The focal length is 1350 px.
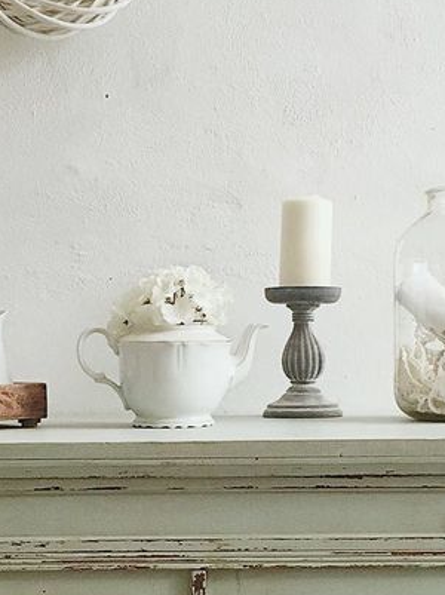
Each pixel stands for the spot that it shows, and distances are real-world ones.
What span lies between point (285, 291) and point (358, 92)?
1.50 feet

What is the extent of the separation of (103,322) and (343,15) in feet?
2.32

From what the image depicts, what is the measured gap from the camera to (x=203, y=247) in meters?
2.51

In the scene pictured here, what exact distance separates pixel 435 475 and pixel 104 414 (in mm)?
805

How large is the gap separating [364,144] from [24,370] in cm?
75

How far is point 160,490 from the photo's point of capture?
1870 millimetres

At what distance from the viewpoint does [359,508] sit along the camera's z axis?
1.88 meters

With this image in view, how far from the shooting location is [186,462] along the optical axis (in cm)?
185

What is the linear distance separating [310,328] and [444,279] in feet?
0.79

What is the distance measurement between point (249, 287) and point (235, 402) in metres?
0.21

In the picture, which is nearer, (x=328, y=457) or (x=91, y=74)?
(x=328, y=457)

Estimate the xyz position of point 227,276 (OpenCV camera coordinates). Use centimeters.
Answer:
(1, -4, 251)

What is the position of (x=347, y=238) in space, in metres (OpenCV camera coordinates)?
(0.23, -0.11, 2.52)

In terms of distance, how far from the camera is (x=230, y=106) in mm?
2523

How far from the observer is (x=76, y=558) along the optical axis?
1867 mm

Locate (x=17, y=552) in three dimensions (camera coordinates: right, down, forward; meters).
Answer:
(-0.29, 0.36, 1.87)

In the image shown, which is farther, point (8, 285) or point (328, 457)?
point (8, 285)

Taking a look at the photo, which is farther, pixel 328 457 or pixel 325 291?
pixel 325 291

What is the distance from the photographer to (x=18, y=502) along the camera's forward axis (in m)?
1.87

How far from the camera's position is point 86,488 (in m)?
1.87

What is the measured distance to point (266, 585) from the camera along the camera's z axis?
73.6 inches
